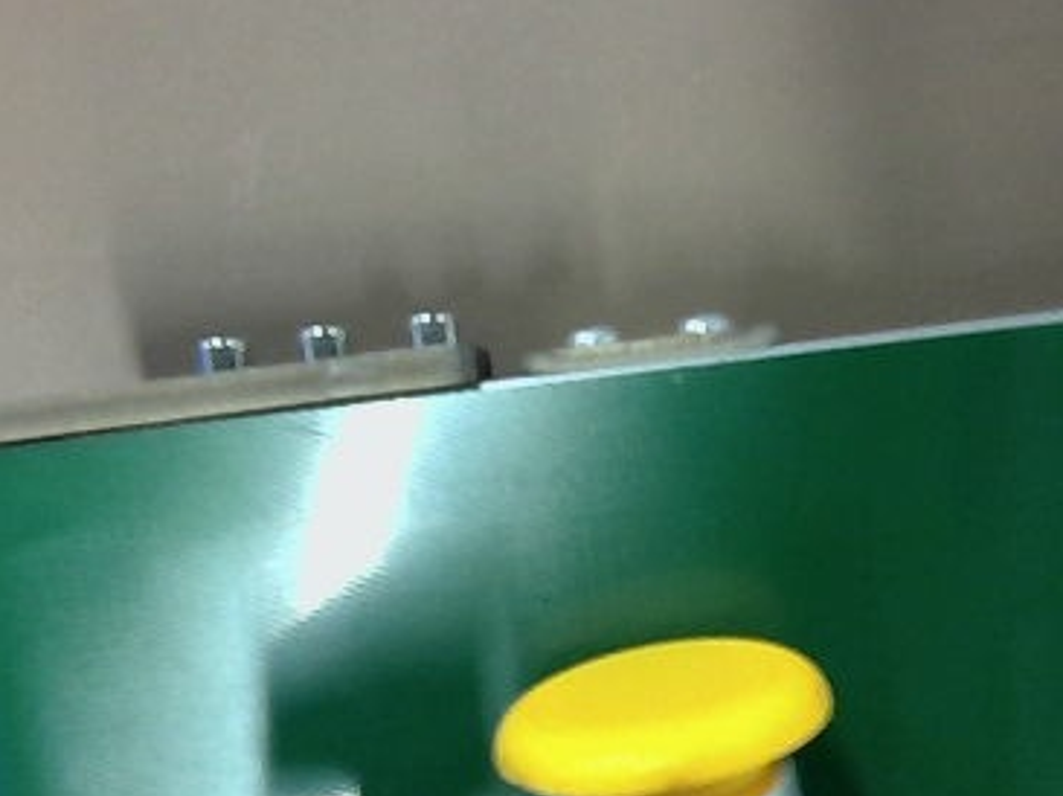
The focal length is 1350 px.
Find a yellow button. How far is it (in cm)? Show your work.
Pixel: (672, 716)
Opposite edges: (495, 742), (833, 702)
Size in pixels = √((833 - 495)² + (742 - 702)²) = 340 px
True size ≈ 4.3 cm
Depth = focal length × true size / size in pixels = 1350 × 4.3 / 340 = 17.1 cm
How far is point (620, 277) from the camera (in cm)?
23.9
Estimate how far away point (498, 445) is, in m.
0.17
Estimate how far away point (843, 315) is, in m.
0.24
